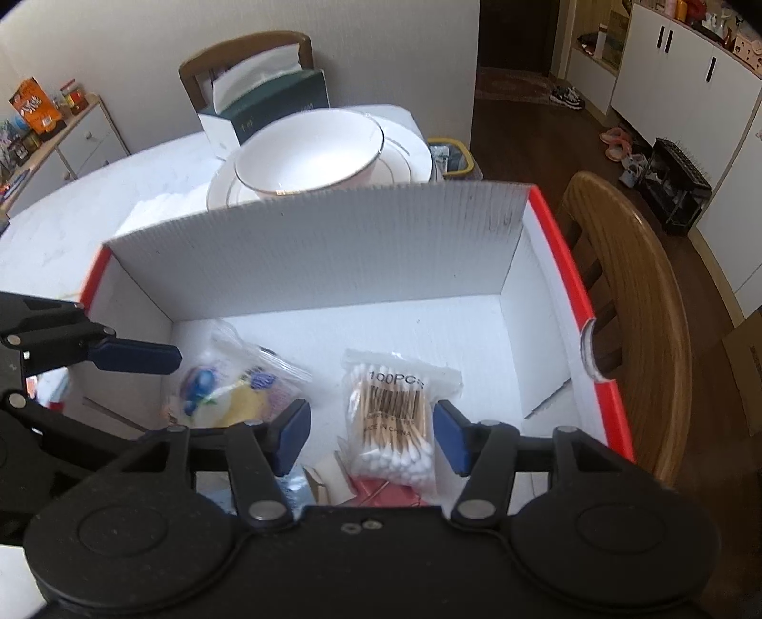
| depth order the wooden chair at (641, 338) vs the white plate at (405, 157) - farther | The white plate |
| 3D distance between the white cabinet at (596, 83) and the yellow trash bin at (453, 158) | 170 cm |
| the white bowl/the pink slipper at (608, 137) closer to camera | The white bowl |
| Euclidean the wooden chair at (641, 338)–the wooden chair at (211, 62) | 122 cm |
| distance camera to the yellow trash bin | 114 cm |
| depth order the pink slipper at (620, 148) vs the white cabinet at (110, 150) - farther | The pink slipper |
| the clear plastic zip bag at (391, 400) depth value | 20 cm |
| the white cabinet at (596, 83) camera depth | 164 cm |
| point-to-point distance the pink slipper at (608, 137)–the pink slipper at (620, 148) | 12 cm |
